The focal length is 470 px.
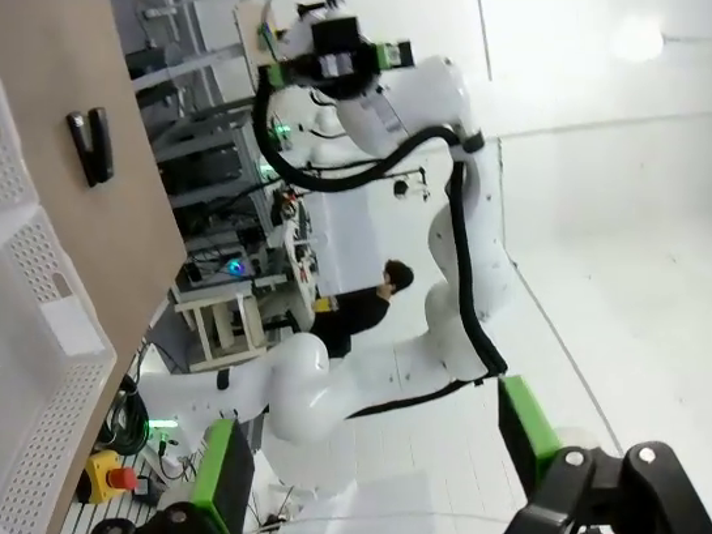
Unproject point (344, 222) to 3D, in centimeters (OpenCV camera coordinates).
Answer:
(-6.3, -23.8, 254.0)

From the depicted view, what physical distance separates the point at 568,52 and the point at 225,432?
4394 mm

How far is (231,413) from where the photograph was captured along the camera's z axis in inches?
33.60

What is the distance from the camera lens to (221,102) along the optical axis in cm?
369.9

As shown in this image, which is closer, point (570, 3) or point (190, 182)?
point (190, 182)

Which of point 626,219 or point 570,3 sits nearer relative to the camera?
point 570,3

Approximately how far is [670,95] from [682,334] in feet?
7.687

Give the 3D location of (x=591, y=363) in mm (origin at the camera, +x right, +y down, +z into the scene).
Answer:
(1669, 685, 3045)

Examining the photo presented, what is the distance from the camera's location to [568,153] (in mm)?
4051

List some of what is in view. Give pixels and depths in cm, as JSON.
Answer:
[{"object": "stapler", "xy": [92, 145], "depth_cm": 62.7}]

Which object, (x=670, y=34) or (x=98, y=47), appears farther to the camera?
(x=670, y=34)

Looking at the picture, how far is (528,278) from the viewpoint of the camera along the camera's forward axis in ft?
13.502

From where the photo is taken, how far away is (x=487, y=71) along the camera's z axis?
147.00 inches

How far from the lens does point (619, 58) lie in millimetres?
3544

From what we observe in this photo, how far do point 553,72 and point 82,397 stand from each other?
167.37 inches

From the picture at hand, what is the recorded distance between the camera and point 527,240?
455.7 cm

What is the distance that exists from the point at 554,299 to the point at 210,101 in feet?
10.776

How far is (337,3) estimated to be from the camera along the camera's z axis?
1.585ft
